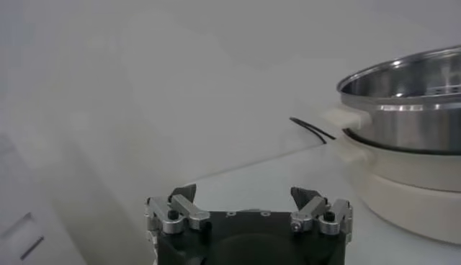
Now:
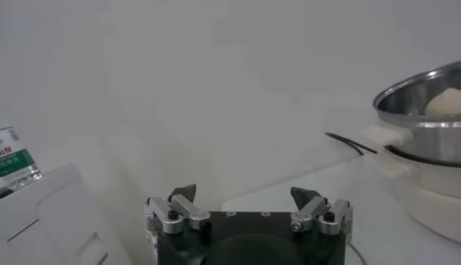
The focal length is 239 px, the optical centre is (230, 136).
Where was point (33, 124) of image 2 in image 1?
out of view
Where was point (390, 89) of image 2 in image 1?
[356, 75]
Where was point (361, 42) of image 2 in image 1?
[333, 26]
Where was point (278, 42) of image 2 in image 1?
[248, 17]
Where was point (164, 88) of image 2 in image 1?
[120, 57]
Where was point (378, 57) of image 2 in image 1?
[348, 45]
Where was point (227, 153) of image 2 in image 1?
[187, 134]
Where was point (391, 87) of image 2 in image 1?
[356, 73]
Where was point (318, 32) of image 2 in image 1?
[291, 12]
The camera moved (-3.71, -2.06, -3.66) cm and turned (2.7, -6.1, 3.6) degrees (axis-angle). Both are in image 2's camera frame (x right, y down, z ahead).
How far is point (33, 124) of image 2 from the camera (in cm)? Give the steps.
In image 1: out of view, so can't triangulate
Depth by eye: about 69.9 cm
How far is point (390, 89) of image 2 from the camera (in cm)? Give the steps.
In image 1: (356, 75)
Lens distortion: small
Without the rotation = (356, 75) rotated by (-2.7, 6.1, -3.6) degrees = (385, 74)
Shift in y = 74 - 89 = -15 px
Pixels from centre = 74 - 136 = -62 px
Depth = (focal length * move down - pixels from centre * move ahead) / shift = (239 * (-2.06) - (-62) * (-3.66)) / (-15) = (-492.34 - 226.92) / (-15) = -719.26 / (-15) = 48.0 cm
